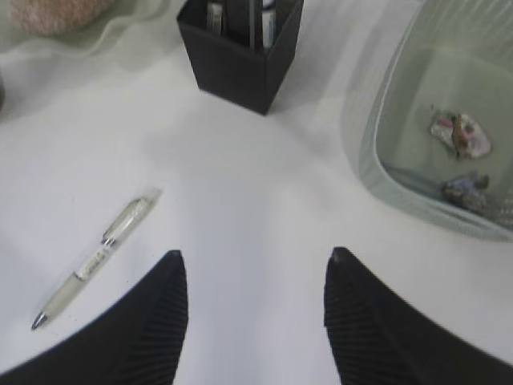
**Need to know: does aligning with the pen at pixel column 97, row 260 require a leftward move of the jaws?**
yes

**Would the gripper still be short of the pen at pixel column 97, row 260 after advancing 41 centimetres in the direction it points?**
no

